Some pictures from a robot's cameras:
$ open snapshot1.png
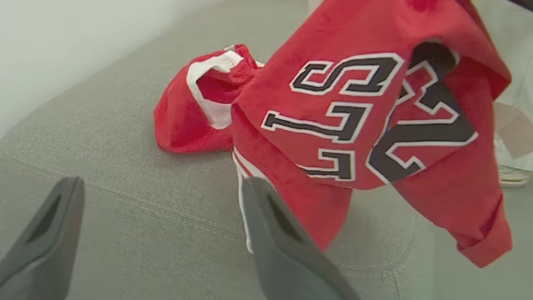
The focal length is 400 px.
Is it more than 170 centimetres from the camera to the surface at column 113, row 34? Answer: No.
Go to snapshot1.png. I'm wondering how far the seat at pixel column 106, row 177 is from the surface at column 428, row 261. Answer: 33.6 centimetres.
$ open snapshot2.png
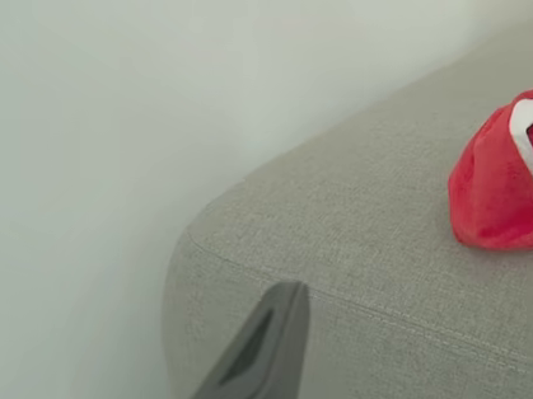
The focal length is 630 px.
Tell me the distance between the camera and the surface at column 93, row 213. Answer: 59.4 centimetres.
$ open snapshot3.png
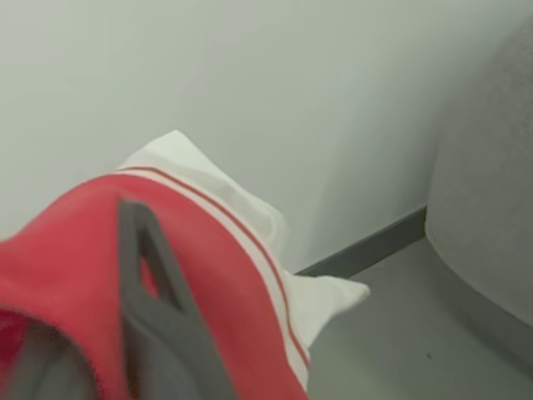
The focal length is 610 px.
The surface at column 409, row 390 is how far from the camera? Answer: 61.6 centimetres.
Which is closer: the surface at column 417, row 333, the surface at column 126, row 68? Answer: The surface at column 126, row 68.
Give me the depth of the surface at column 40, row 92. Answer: 37.6 centimetres.
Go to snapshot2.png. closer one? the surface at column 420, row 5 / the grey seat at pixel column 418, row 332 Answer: The grey seat at pixel column 418, row 332.
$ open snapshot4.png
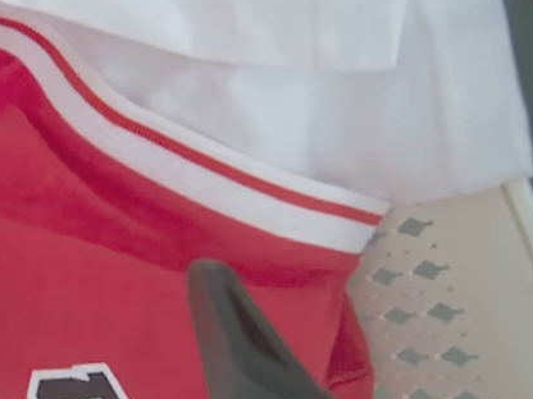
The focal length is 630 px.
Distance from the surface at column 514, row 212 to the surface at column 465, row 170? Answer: 1.3 centimetres.
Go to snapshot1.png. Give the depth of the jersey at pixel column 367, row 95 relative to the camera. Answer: 22.5 centimetres.
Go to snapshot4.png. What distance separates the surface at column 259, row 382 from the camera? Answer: 7.8 centimetres.
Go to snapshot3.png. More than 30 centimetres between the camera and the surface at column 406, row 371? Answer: Yes.
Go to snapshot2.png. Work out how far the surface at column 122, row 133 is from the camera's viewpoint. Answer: 59.1 centimetres.
